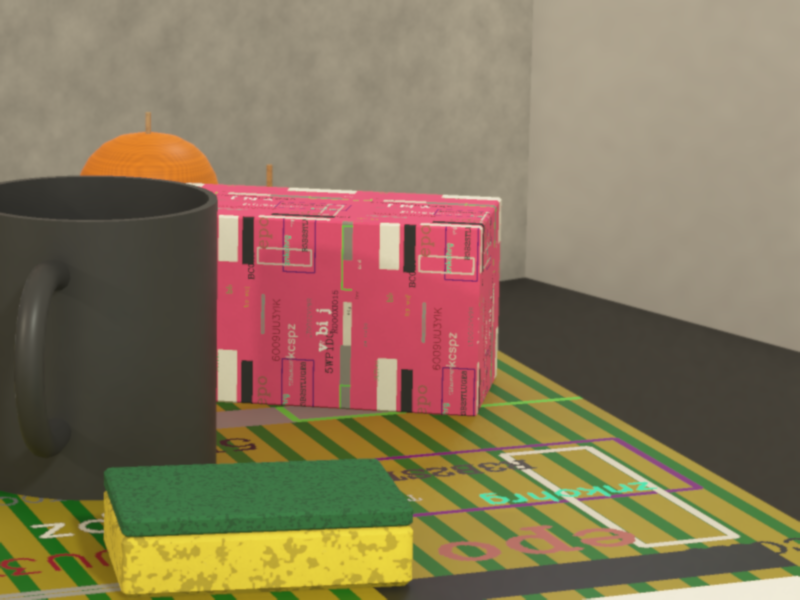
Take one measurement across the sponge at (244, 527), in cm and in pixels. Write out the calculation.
True size ≈ 10.0 cm
Edges: (104, 533), (412, 522)
Size in pixels = √((412 − 104)² + (533 − 522)²) = 308 px
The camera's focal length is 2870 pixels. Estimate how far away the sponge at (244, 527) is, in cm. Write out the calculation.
Distance = focal length × true size ÷ size in pixels = 2870 × 10.0 ÷ 308 = 93.2 cm
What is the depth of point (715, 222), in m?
4.848
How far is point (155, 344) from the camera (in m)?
0.976
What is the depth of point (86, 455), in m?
0.976
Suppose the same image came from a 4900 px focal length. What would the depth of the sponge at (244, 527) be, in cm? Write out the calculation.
Distance = focal length × true size ÷ size in pixels = 4900 × 10.0 ÷ 308 = 159.1 cm
